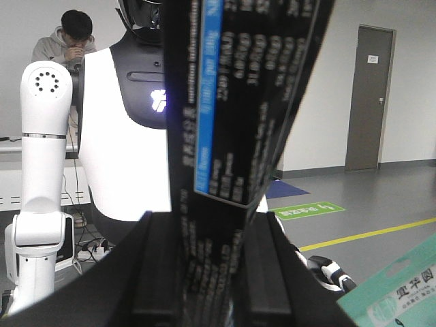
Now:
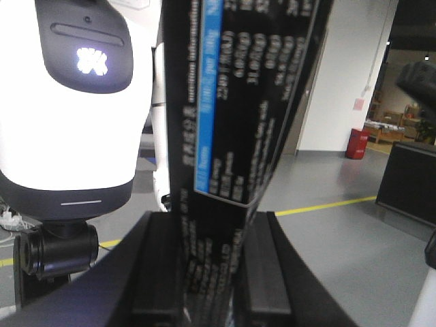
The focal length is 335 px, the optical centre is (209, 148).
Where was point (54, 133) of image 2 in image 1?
[136, 168]
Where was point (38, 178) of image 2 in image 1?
[126, 210]
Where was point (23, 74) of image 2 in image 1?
[108, 119]
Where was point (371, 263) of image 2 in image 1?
out of view
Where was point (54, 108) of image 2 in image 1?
[135, 146]
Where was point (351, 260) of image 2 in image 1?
out of view
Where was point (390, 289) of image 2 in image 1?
out of view
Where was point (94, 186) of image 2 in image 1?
hidden
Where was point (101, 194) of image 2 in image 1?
hidden
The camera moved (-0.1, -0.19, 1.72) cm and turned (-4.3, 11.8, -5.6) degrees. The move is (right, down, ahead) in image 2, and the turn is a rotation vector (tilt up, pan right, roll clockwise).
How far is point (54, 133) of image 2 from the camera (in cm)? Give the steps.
In image 1: (136, 168)
Lens distortion: small
Without the rotation = (136, 168) rotated by (4.3, -11.8, 5.6) degrees = (59, 132)
Parallax in x = 59 - 54 = 5 px, too small to triangulate
Estimated depth ≈ 59.6 cm
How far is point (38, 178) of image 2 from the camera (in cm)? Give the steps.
In image 1: (126, 210)
Lens distortion: small
Without the rotation = (126, 210) rotated by (4.3, -11.8, 5.6) degrees = (44, 176)
Parallax in x = 44 - 38 = 6 px, too small to triangulate
Estimated depth ≈ 60.1 cm
